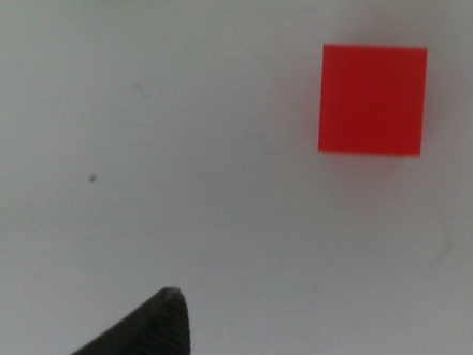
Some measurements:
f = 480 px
How about the red cube, does it exceed 3 cm across? (yes/no)
Answer:
yes
